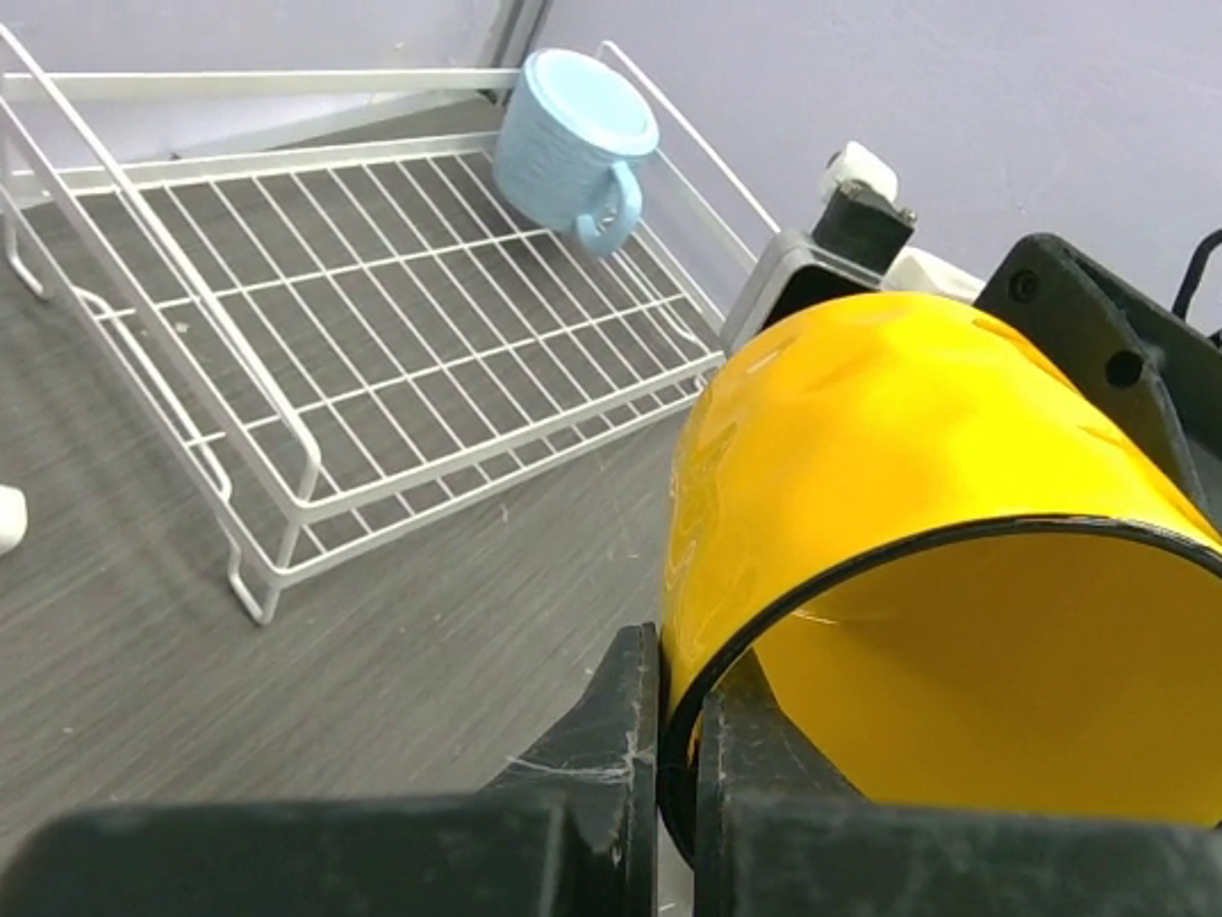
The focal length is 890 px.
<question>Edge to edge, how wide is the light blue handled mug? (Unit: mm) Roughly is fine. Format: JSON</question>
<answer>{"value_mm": 97}</answer>
